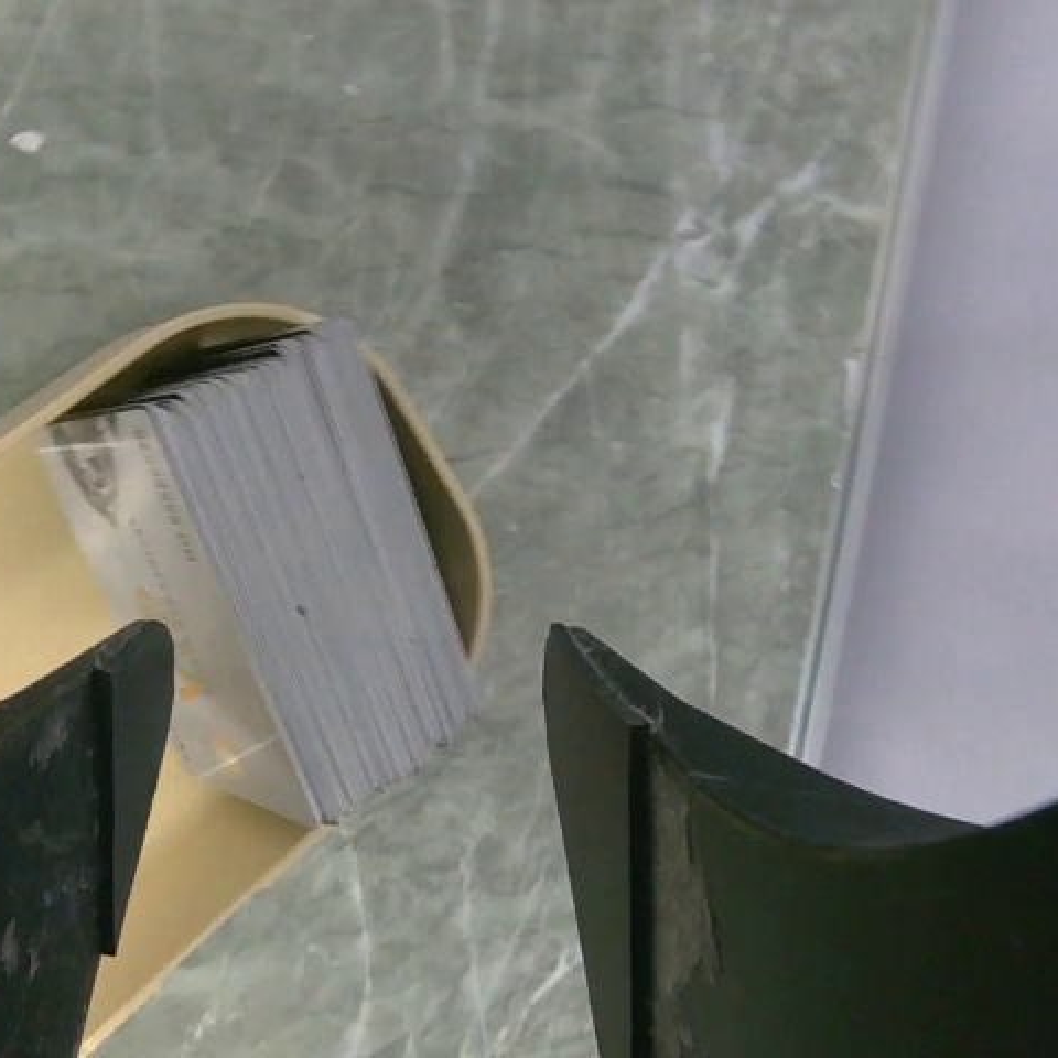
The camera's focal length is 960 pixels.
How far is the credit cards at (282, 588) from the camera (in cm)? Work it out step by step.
Physical size ≈ 8.6 cm
Opposite edges: (187, 374), (374, 792)
Size in the image = √((374 − 187)² + (792 − 374)²) = 458 px
Depth = focal length × physical size ÷ size in the image = 960 × 8.6 ÷ 458 = 18.0 cm
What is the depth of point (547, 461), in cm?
26.5
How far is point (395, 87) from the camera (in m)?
0.229
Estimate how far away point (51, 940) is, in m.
0.098
